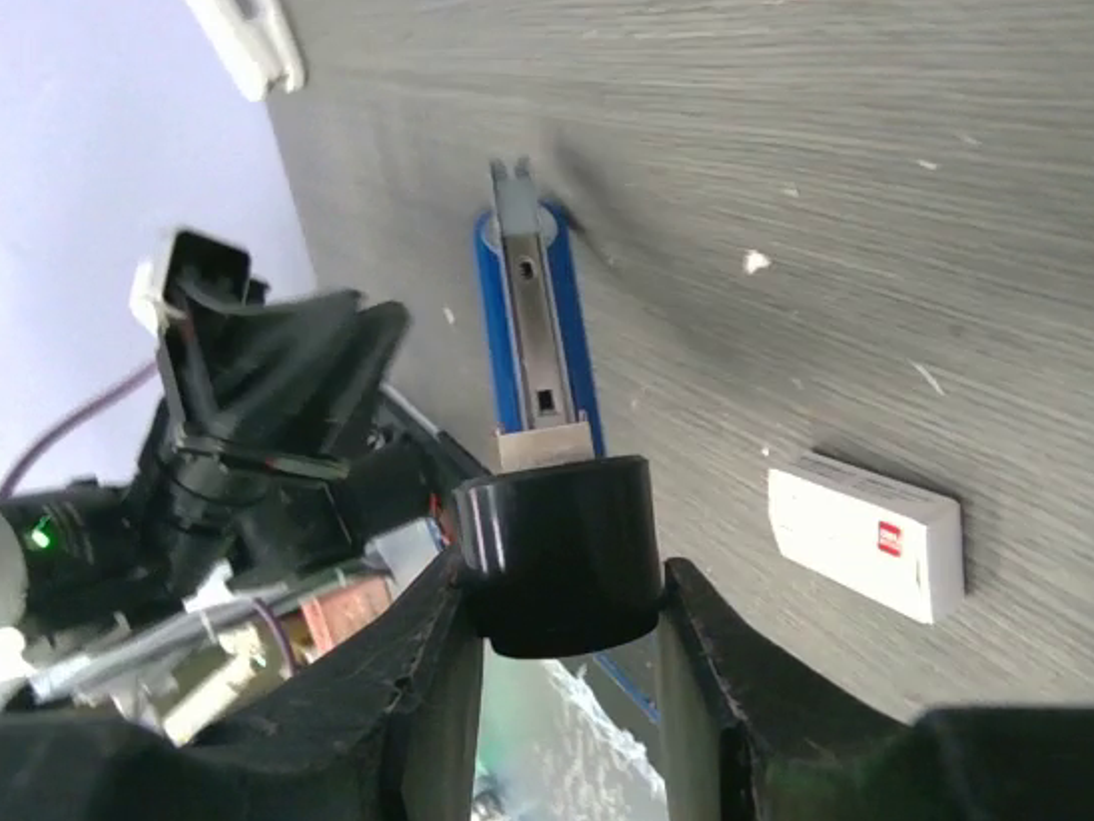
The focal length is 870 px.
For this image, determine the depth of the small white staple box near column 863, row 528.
Roughly 226 mm.
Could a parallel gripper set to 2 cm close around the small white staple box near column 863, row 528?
No.
